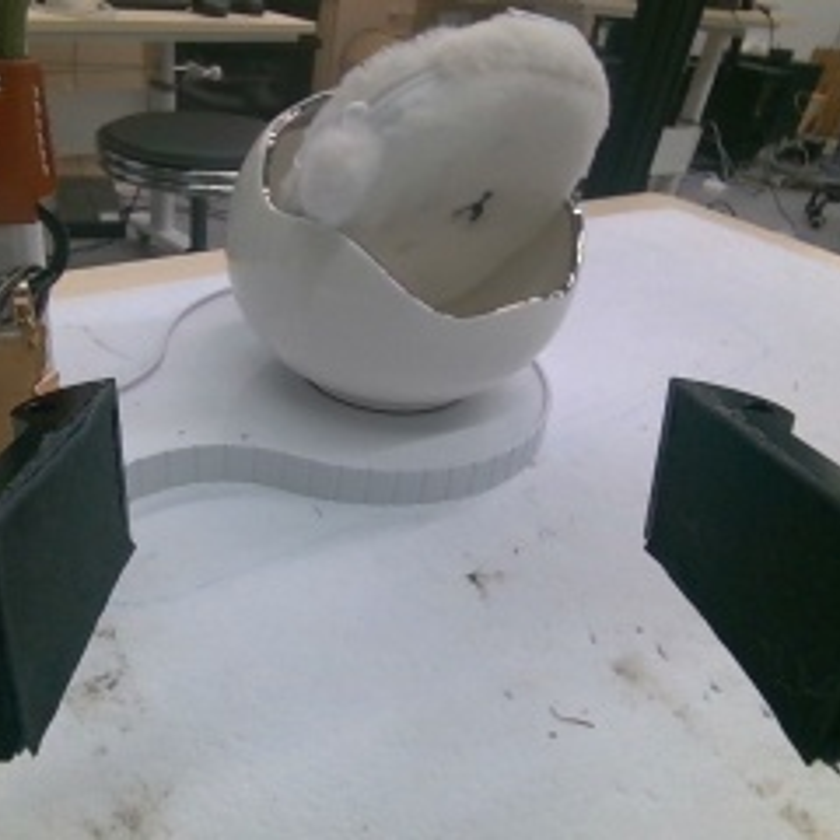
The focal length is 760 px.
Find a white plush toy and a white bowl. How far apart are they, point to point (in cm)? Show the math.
White plush toy: pixel (453, 134), depth ≈ 22.9 cm
White bowl: pixel (400, 358), depth ≈ 25.7 cm
Offset in the image plane ≈ 6.7 cm
Depth offset = 25.7 - 22.9 = 2.8 cm
Total distance = √(offset in the image plane² + depth offset²) = √(6.7² + 2.8²) = 7.3 cm
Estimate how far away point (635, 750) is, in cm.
19.9
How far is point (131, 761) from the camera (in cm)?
18.1
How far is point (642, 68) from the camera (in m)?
1.324
